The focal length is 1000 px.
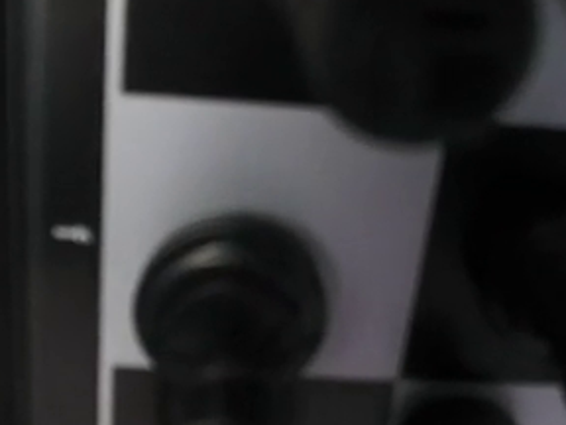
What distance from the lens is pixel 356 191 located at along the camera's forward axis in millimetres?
99

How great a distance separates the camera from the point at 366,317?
0.350 ft

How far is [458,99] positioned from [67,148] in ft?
0.18

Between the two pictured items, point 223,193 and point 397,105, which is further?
point 223,193

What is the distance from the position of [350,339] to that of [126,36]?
0.04m

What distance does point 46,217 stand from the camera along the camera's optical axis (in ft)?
0.32

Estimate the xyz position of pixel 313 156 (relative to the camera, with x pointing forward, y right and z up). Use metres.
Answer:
(0.097, 0.003, 0.005)

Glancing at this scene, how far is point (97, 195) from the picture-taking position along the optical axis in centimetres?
9.8

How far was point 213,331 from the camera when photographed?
9.1 cm

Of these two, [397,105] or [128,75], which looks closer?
[397,105]

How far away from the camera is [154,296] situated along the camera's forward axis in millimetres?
96

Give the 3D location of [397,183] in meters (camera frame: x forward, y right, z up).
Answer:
(0.099, 0.011, 0.003)

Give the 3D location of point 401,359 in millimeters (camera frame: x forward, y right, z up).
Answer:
(109, 13, -16)

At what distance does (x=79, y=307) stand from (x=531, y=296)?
0.05 meters

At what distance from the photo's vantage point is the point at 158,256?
0.10 meters

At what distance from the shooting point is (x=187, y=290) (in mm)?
95

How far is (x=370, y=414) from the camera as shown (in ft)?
0.37

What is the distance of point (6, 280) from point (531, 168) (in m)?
0.06

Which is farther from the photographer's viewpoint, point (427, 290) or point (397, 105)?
point (427, 290)

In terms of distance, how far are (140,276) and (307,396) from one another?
2.4cm

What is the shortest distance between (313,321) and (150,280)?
0.02 meters
